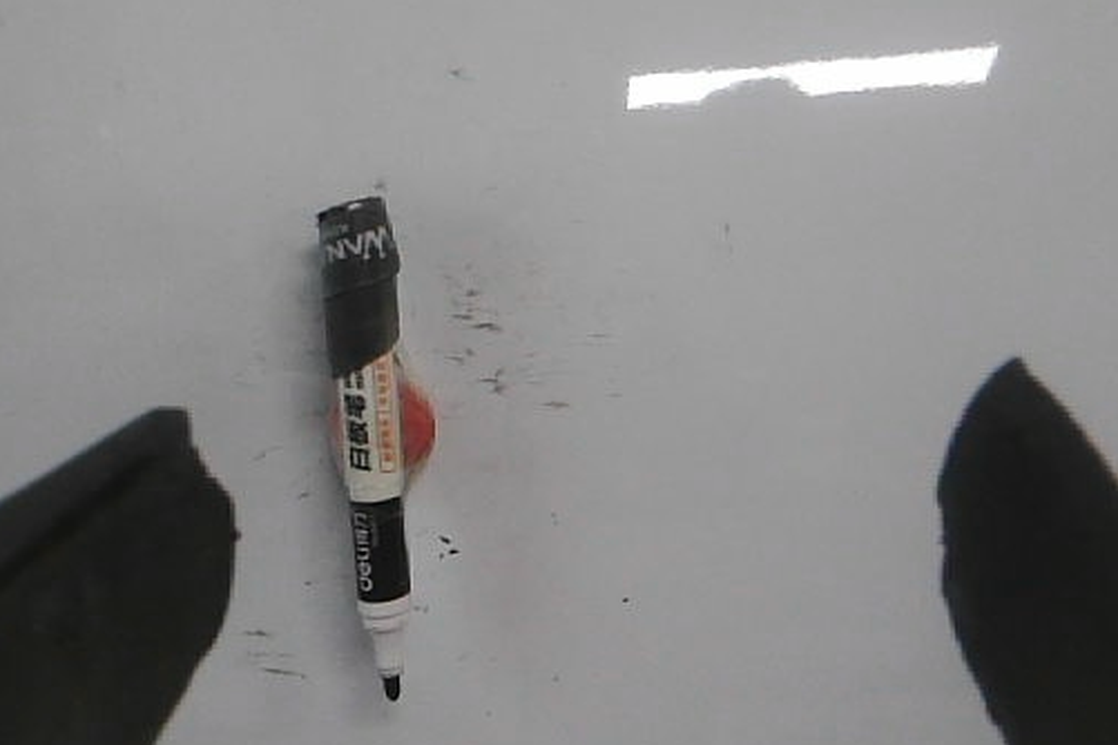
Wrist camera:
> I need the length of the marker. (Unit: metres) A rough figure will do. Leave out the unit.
0.14
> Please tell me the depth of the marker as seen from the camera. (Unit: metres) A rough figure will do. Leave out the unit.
0.29
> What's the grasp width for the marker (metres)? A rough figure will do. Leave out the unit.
0.02
